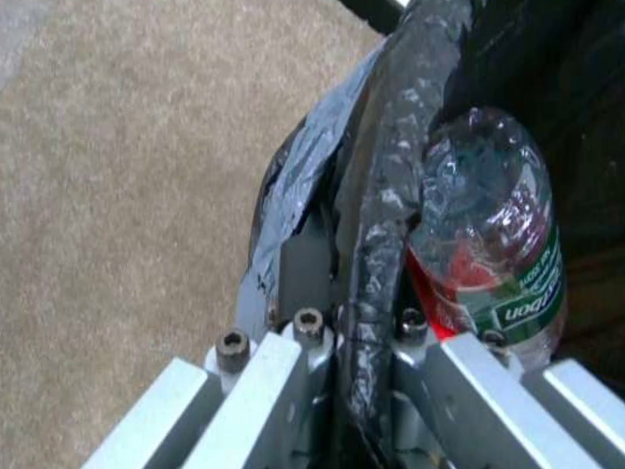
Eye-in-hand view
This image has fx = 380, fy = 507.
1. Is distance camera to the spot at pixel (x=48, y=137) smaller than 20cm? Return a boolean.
False
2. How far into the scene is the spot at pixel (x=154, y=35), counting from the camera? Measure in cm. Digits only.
46.7
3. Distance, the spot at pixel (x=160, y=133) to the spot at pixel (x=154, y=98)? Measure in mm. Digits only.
35
